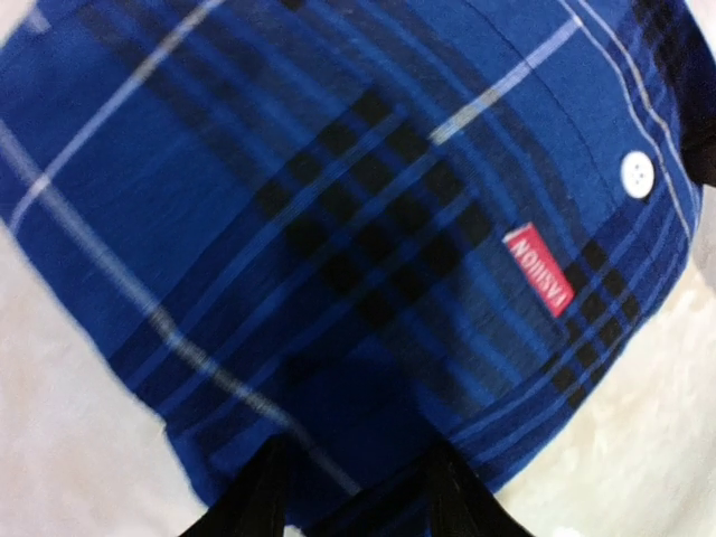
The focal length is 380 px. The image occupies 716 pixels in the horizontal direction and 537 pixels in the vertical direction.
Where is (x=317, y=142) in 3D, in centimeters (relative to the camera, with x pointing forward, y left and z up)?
(7.5, 0.8, 2.5)

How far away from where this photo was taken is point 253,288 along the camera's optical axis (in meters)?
0.078

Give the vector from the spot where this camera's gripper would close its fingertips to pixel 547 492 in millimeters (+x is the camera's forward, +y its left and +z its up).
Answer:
(33, -80, -44)

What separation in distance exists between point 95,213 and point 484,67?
95 mm

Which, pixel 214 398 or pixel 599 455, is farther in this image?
pixel 599 455

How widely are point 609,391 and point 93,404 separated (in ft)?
0.681

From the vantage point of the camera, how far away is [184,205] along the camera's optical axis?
0.249 ft

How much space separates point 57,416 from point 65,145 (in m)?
0.112

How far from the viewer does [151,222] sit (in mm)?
76

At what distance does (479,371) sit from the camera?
8.0cm

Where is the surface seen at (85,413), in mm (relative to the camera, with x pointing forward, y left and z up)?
(114, 104, -58)

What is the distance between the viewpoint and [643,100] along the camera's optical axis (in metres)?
0.086

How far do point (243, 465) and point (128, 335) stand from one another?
4.3 cm

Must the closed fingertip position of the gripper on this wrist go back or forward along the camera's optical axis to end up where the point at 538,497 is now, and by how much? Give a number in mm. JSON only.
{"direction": "forward", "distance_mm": 33}

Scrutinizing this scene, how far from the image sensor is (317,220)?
77mm

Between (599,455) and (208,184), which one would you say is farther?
(599,455)

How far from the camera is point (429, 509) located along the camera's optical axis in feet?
0.287

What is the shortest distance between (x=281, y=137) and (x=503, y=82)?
50mm

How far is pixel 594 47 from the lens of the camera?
78 mm

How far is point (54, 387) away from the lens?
0.372 ft

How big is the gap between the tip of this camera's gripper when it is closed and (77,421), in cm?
11.2

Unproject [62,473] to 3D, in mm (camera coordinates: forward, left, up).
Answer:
(111, 124, -89)

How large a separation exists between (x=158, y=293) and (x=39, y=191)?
0.042 metres

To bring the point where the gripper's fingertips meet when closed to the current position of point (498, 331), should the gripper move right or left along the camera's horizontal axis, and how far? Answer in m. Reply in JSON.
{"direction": "right", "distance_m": 0.031}
